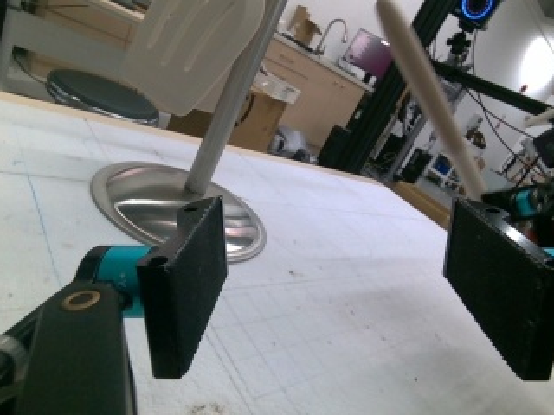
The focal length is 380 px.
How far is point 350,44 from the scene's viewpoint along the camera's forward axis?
11.495 feet

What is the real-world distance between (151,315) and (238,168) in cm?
42.0

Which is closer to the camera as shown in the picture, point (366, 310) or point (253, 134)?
point (366, 310)

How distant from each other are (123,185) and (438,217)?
2.213m

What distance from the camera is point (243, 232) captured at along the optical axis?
1.066 ft

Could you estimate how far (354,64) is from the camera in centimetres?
353.3

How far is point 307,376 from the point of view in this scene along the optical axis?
0.221 m

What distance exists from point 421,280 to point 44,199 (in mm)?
376

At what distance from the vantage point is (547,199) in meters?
0.230

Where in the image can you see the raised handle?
(431, 95)

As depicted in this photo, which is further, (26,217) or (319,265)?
(319,265)

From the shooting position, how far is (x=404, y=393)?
244 mm

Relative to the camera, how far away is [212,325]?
22.3cm

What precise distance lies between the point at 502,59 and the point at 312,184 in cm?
556.0

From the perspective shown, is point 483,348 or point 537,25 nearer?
point 483,348

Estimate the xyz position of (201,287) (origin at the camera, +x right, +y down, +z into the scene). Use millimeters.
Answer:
(-15, 17, 79)

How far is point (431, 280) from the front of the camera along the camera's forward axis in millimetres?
443

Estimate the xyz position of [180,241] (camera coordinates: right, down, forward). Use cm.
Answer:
(-1.7, 0.6, 7.0)
